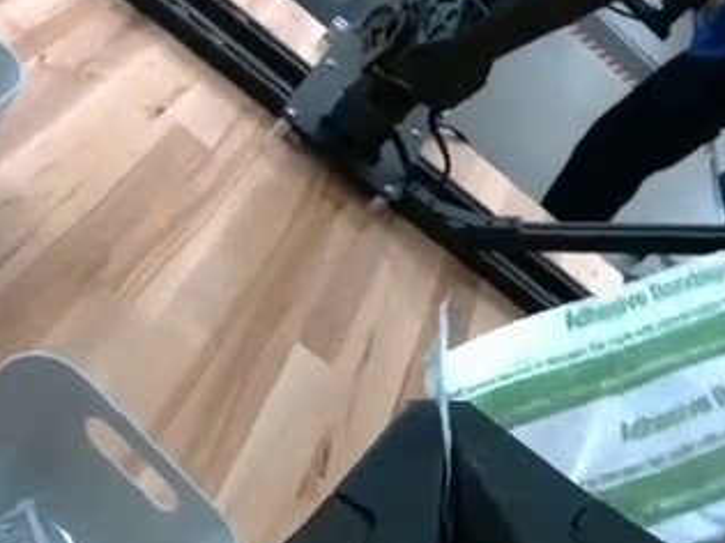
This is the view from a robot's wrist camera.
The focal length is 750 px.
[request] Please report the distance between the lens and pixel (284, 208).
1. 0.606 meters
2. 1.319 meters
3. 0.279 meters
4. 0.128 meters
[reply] 1.
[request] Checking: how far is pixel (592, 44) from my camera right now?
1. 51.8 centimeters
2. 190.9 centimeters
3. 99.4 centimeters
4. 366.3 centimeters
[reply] 4.
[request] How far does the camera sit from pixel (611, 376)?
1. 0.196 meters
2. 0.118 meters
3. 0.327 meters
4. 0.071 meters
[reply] 2.
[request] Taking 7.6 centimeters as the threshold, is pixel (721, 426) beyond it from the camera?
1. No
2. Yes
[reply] 2.
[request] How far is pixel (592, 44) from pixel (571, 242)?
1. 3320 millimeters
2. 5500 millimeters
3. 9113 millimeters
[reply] 1.
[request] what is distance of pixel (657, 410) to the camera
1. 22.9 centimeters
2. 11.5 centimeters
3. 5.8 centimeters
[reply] 2.
